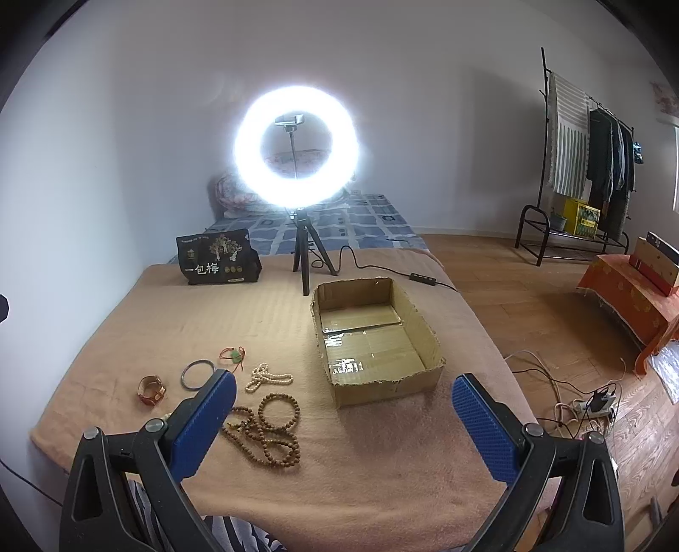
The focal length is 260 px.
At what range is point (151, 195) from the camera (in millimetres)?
736

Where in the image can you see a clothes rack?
(581, 148)

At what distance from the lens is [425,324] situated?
1.355 feet

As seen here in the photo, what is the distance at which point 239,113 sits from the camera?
4.471ft

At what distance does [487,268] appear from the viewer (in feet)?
4.724

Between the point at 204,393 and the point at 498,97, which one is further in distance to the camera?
the point at 498,97

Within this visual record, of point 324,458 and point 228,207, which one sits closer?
point 324,458

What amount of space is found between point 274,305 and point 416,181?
1.574m

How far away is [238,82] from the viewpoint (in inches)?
48.44

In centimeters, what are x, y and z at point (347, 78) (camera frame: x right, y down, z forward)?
(4.2, -144.2, 129.8)

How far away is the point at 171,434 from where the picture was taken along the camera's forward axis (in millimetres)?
61

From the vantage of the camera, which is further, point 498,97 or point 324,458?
point 498,97

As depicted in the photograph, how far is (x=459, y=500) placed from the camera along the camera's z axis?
21.9 cm

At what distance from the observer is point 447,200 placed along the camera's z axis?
5.859 feet

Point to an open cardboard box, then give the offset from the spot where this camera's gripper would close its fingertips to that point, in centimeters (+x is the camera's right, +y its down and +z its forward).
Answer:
[373,339], offset (5.8, 4.5, 34.2)

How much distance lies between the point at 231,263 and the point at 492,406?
26.93 inches

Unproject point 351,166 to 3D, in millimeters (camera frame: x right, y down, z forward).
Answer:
(21, -272, 507)

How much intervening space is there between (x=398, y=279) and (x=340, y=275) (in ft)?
0.506

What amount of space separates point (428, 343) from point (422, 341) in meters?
0.020

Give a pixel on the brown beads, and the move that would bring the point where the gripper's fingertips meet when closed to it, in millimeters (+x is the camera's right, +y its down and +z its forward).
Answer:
[267,428], offset (-105, 150, 190)
